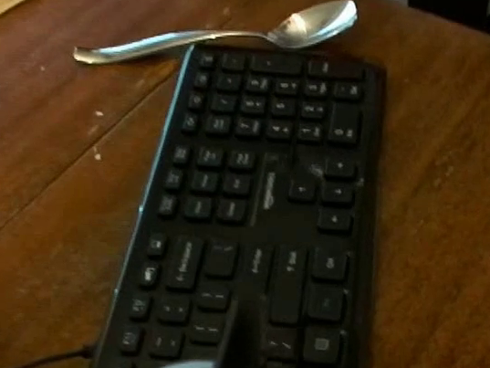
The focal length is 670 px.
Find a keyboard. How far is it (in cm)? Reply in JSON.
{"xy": [256, 225], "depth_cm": 37.3}
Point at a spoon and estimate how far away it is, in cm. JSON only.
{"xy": [325, 19], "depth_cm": 47.1}
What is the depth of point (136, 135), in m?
0.444
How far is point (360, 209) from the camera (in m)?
0.383
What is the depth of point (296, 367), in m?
0.329
